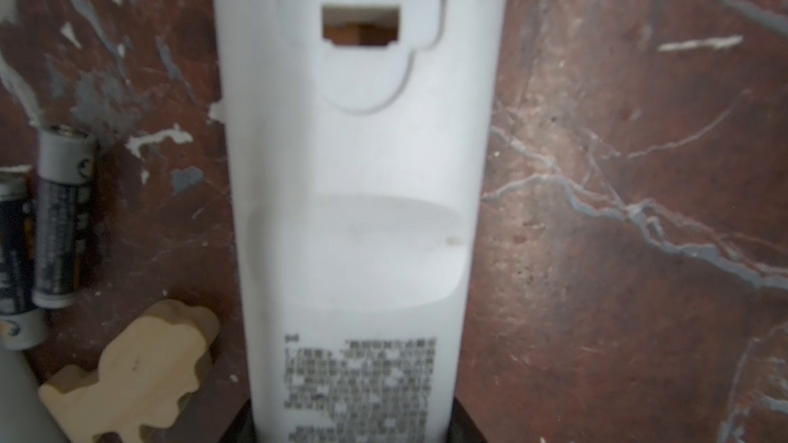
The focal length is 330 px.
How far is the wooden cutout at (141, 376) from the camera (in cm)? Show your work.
Physical span: about 2.7 cm
Opposite edges: (114, 339), (174, 421)
Apparent span = sqrt((174 - 114)^2 + (421 - 339)^2) = 102 px
Distance from the camera = focal length * physical span / apparent span = 330 * 2.7 / 102 = 8.7 cm
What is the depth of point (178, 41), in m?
0.072
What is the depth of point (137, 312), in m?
0.093
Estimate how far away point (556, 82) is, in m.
0.070
